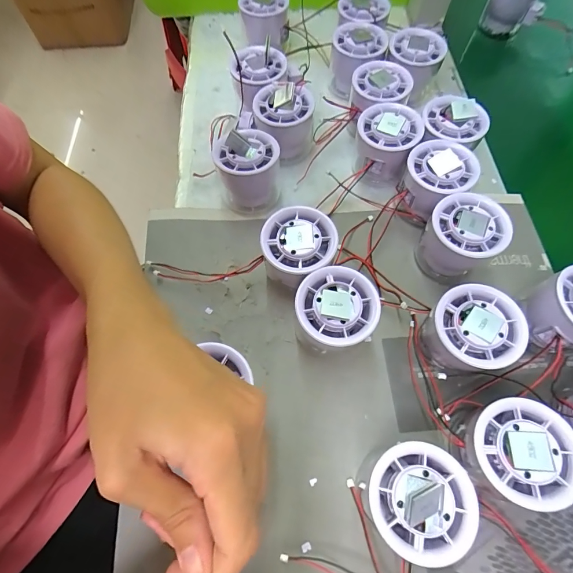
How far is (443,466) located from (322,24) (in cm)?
56.3

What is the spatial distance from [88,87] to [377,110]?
2.228 m

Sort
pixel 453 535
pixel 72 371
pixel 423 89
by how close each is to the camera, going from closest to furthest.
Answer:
pixel 453 535 → pixel 72 371 → pixel 423 89

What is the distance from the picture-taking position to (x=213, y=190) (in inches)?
13.63

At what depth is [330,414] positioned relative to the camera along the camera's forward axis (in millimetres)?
258

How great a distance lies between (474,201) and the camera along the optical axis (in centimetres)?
27.2

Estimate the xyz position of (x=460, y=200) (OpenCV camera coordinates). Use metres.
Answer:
(0.137, -0.068, 0.273)

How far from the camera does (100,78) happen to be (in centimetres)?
192.0

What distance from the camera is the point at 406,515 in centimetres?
18.7

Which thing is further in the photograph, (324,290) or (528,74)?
(528,74)

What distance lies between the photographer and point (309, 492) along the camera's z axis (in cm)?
23.8

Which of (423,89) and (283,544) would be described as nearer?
(283,544)

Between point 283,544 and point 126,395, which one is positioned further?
point 283,544

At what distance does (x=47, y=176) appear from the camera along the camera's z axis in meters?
0.296

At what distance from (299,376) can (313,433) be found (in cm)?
4.2

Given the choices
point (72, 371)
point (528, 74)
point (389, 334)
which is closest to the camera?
point (389, 334)

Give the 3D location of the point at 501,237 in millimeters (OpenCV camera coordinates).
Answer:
(160, -36, 258)

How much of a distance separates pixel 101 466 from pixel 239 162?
0.241 m

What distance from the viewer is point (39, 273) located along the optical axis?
1.021 ft

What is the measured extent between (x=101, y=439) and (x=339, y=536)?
0.567 feet

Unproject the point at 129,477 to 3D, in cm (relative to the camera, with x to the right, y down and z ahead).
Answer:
(-6.4, 7.8, 14.1)

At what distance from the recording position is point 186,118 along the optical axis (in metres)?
0.400

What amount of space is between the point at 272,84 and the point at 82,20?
193.5cm
